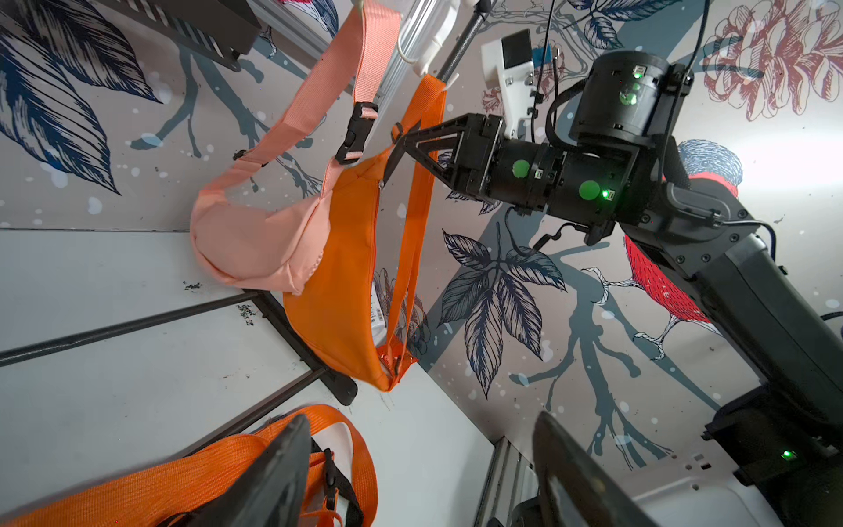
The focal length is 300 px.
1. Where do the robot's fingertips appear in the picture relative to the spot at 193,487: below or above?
above
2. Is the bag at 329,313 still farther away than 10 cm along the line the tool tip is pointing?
yes
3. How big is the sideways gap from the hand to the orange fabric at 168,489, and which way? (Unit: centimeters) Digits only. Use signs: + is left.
+23.4
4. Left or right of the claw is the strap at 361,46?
left
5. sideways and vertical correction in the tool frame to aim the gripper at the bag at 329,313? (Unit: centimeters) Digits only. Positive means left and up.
(+12.3, -15.9)
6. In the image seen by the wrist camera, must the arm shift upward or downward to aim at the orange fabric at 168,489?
down
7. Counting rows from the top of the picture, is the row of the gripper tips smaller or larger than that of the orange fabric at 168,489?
smaller
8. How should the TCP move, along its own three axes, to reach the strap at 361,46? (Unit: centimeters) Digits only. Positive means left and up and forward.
(+5.4, +12.8, +26.9)
